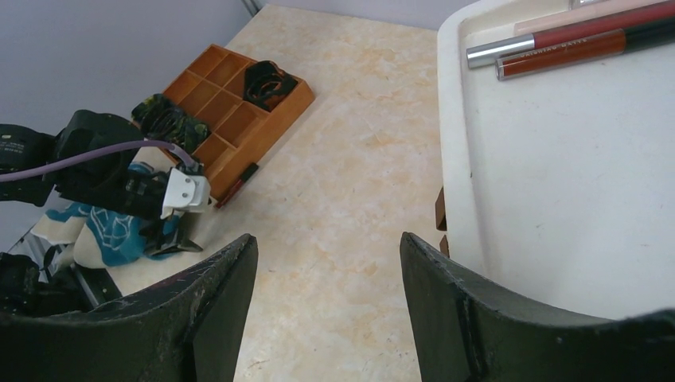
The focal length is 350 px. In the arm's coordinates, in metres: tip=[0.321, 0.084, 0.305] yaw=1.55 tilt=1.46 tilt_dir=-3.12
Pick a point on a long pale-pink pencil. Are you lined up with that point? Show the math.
Long pale-pink pencil: at (547, 21)
Spot straight below the gripper: (419, 350)
Error right in the picture ≈ 0.136 m
Error up in the picture ≈ 0.149 m
Picture right, in the arm's axes = (cos(yaw), sin(yaw)) = (cos(1.55), sin(1.55)) = (0.021, 1.000)
Picture up, in the arm's axes = (-sin(yaw), cos(yaw)) = (-1.000, 0.021)
Move = error right × picture right + error up × picture up = 0.136 × (0.021, 1.000) + 0.149 × (-1.000, 0.021) = (-0.146, 0.139) m
New position = tip + move = (0.321, 0.084) + (-0.146, 0.139) = (0.175, 0.223) m
Distance to move = √((-0.146)² + 0.139²) = 0.202 m
Lined up (within 0.02 m)? 0.202 ≥ 0.02, so no
